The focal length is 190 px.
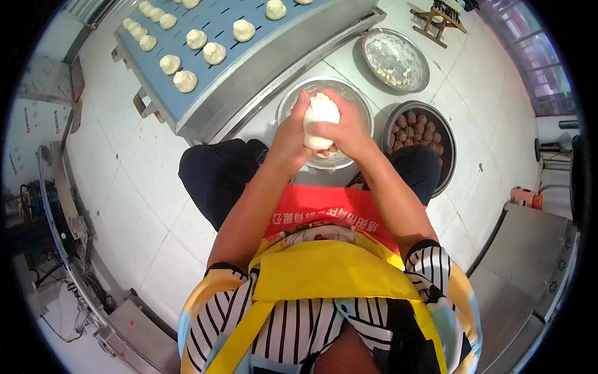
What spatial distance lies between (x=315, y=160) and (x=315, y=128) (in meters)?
0.582

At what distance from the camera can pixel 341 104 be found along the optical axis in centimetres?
24.5

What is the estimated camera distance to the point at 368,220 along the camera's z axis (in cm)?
47.1

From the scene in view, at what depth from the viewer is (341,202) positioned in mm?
502

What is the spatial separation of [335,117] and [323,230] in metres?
0.245

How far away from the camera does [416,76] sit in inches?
29.02

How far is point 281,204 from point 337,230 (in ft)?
0.529

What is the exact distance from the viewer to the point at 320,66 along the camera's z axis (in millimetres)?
820

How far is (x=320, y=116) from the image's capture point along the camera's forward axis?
0.784 feet

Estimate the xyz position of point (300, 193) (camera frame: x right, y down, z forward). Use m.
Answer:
(0.018, 0.022, 0.508)

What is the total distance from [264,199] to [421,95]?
104.3 cm

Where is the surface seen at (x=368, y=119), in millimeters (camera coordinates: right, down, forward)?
(309, -270, 713)

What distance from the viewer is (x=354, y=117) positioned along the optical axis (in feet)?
0.799

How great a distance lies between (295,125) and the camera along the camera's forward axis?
251 millimetres

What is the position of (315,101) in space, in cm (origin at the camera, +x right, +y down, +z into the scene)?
(2.9, -11.2, 23.5)

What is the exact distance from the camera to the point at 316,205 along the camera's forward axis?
1.633 feet
